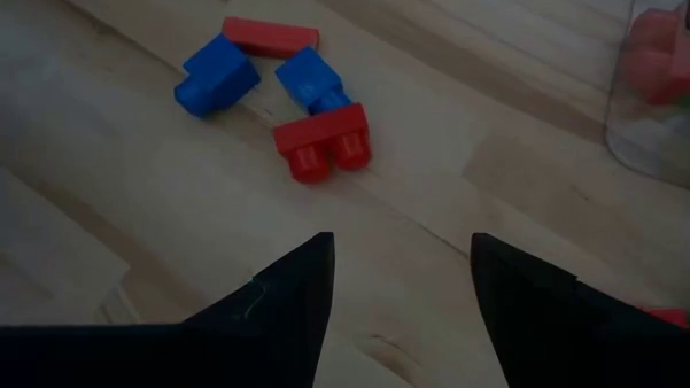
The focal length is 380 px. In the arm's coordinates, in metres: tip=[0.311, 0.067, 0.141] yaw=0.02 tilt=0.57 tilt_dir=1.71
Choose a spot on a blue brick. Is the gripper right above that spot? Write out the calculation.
Blue brick: at (223, 78)
Going straight down, the gripper lands at: (402, 255)
Offset right in the image ≈ -0.127 m
Offset up in the image ≈ 0.123 m
Image right, in the arm's axes = (cos(yaw), sin(yaw)) = (cos(0.02), sin(0.02)) = (1.000, 0.020)
Image up, in the arm's axes = (-sin(yaw), cos(yaw)) = (-0.020, 1.000)
Move = offset right * image right + offset up * image up = -0.127 * (1.000, 0.020) + 0.123 * (-0.020, 1.000) = (-0.129, 0.120) m
Target = tip + move = (0.311, 0.067) + (-0.129, 0.120) = (0.182, 0.187) m
Length of the move = sqrt((-0.129)^2 + 0.120^2) = 0.176 m
Lined up (within 0.02 m)? 0.176 >= 0.02, so no
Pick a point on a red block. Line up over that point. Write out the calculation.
Red block: at (269, 39)
Going straight down, the gripper lands at: (402, 255)
Offset right in the image ≈ -0.103 m
Offset up in the image ≈ 0.165 m
Image right, in the arm's axes = (cos(yaw), sin(yaw)) = (cos(0.02), sin(0.02)) = (1.000, 0.020)
Image up, in the arm's axes = (-sin(yaw), cos(yaw)) = (-0.020, 1.000)
Move = offset right * image right + offset up * image up = -0.103 * (1.000, 0.020) + 0.165 * (-0.020, 1.000) = (-0.106, 0.163) m
Target = tip + move = (0.311, 0.067) + (-0.106, 0.163) = (0.205, 0.230) m
Length of the move = sqrt((-0.106)^2 + 0.163^2) = 0.194 m
Lined up before the move (within 0.02 m)? 0.194 >= 0.02, so no
